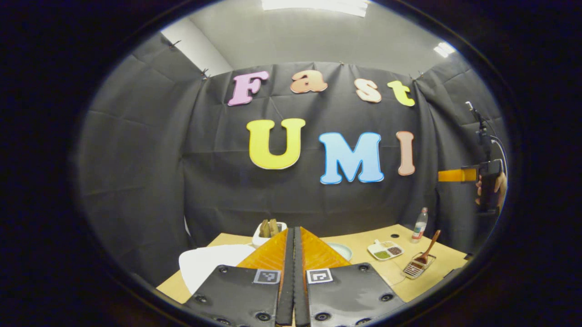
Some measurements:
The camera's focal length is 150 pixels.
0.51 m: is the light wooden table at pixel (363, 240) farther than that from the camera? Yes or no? yes
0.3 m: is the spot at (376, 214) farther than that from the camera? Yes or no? yes
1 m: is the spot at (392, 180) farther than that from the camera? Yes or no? no
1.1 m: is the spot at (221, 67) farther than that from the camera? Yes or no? yes
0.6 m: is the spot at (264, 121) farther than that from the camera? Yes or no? yes
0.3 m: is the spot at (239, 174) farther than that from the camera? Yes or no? yes
